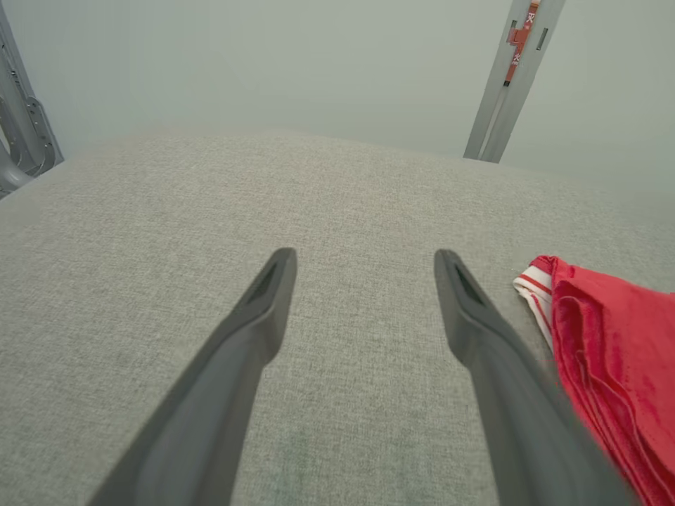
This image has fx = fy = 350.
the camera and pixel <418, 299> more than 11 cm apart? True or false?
true
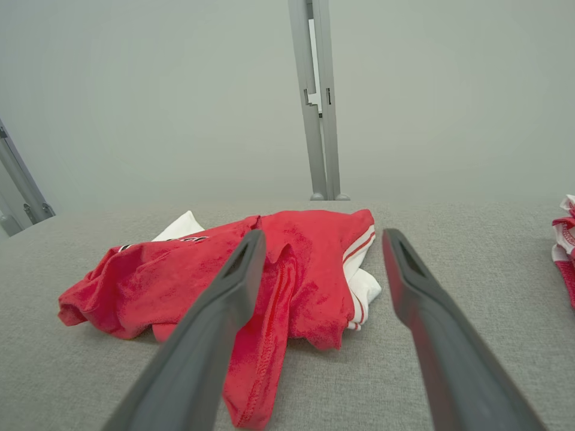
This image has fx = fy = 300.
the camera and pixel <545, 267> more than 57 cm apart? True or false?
false
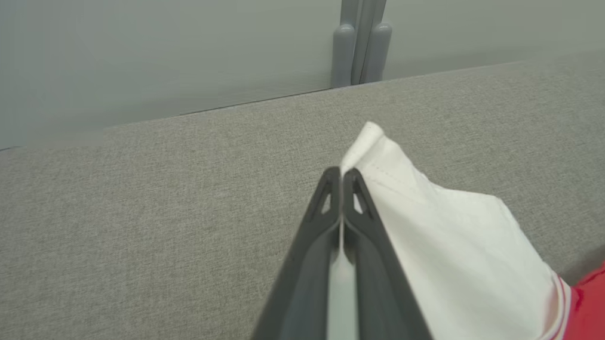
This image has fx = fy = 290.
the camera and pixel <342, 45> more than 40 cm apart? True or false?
true
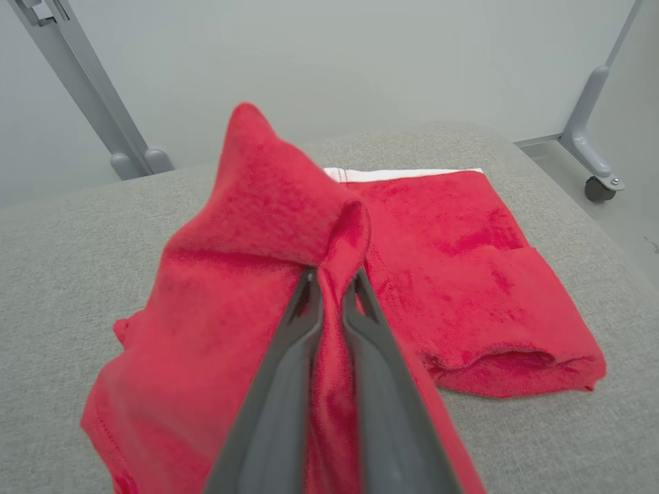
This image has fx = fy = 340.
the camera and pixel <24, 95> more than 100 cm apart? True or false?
false
